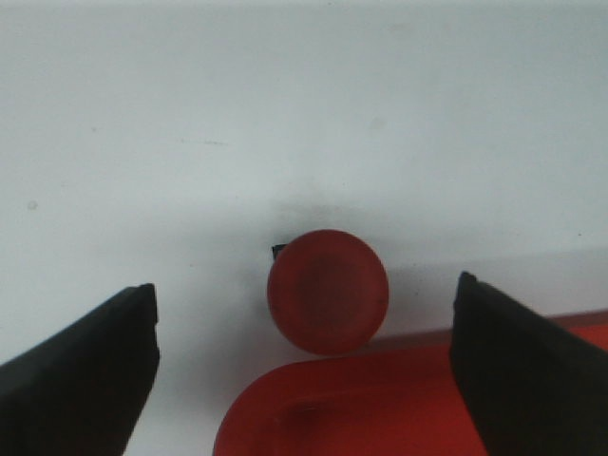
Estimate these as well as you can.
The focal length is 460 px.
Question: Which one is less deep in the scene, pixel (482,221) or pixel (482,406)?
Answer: That would be pixel (482,406).

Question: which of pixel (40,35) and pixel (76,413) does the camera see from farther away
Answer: pixel (40,35)

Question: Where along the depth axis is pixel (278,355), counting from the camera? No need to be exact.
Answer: That's 8 inches.

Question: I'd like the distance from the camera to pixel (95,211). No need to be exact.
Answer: It's roughly 8 inches from the lens.

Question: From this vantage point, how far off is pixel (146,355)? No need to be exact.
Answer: Depth: 4 inches.

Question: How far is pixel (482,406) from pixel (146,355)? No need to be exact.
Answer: Just about 3 inches.

